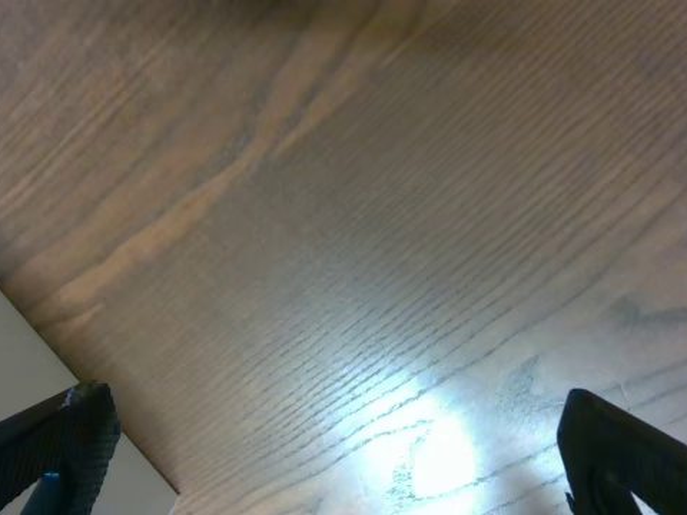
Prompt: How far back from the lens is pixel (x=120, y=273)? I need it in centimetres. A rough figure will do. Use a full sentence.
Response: Seen from the camera, pixel (x=120, y=273) lies at a depth of 28 cm.

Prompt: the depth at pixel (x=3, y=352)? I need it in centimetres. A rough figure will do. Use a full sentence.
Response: The distance between the camera and pixel (x=3, y=352) comes out to 26 cm.

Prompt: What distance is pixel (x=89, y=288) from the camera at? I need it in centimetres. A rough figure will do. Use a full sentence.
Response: Pixel (x=89, y=288) lies at roughly 28 cm from the camera.

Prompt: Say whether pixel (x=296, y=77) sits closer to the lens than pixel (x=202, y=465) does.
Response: Yes.

